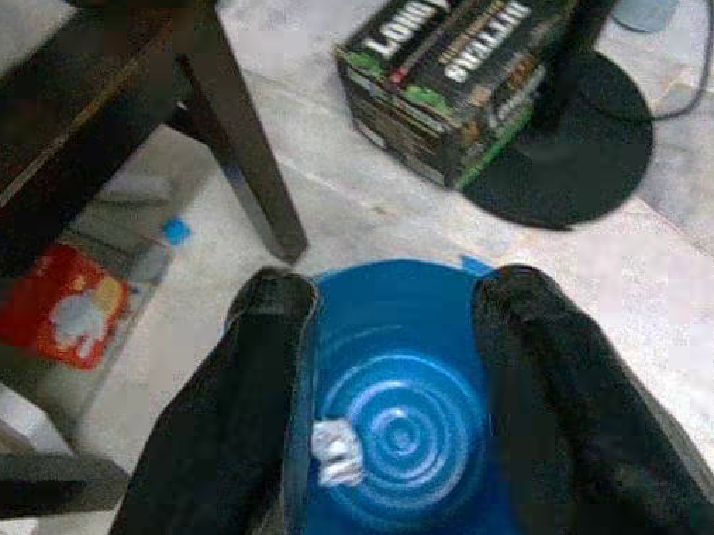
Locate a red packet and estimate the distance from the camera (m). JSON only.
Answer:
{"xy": [55, 316], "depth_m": 0.588}

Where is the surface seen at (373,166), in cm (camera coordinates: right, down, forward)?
(2.2, -13.3, 76.0)

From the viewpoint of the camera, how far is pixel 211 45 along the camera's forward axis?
37.3cm

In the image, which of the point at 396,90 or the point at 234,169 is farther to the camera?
the point at 396,90

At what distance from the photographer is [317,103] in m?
0.797

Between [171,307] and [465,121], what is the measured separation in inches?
16.48

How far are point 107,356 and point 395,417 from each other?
354 millimetres

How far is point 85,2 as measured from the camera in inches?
13.07

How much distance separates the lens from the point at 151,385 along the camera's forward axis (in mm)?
691

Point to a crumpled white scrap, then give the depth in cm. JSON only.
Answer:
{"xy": [335, 449], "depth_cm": 62.2}

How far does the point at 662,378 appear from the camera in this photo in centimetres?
64.8

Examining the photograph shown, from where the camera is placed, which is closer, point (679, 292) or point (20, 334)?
point (20, 334)

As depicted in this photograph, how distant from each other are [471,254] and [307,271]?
0.669 feet

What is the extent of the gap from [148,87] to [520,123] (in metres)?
0.508

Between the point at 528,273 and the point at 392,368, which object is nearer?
the point at 528,273

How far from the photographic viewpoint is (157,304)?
2.363 feet

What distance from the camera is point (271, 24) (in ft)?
2.783

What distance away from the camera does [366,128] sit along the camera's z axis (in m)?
0.747

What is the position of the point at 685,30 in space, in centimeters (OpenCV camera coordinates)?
(46.1, -33.4, 80.0)
